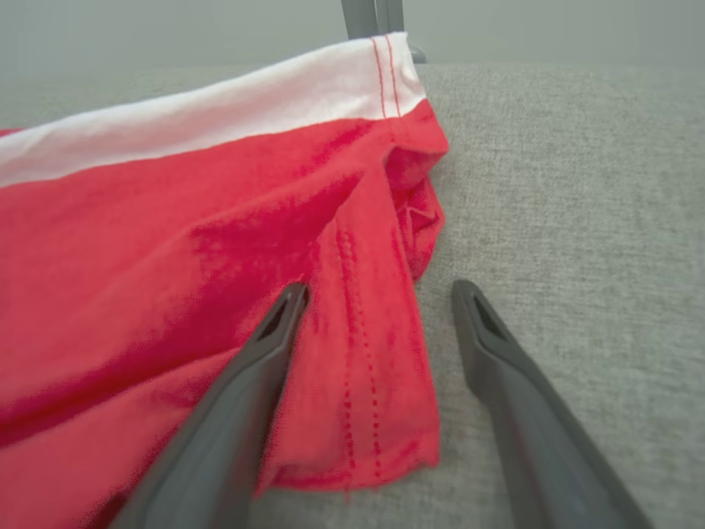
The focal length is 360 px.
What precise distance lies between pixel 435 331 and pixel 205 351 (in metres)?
0.060

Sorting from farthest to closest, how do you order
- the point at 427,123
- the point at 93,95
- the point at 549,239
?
the point at 93,95 > the point at 427,123 > the point at 549,239

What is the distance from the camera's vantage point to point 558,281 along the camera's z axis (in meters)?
0.092

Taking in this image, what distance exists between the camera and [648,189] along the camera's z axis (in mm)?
104

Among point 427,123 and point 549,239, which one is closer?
point 549,239

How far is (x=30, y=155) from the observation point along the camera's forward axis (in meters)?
0.133

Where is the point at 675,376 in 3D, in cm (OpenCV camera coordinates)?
(7.1, 2.5, 7.5)

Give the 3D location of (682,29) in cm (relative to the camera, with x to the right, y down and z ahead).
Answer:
(33.4, -23.8, 33.2)

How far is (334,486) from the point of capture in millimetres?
75

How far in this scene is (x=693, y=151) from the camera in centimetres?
11.1

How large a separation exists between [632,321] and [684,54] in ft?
1.486

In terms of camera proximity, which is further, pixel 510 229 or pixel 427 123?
pixel 427 123

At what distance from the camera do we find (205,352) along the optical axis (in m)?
0.096

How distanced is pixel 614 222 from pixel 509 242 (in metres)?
0.031

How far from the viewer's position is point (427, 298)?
3.77 inches

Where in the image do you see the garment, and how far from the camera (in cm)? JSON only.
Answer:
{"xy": [366, 353], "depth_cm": 8.2}

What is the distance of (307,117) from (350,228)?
59 millimetres

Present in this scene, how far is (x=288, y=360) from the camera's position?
8.6 cm
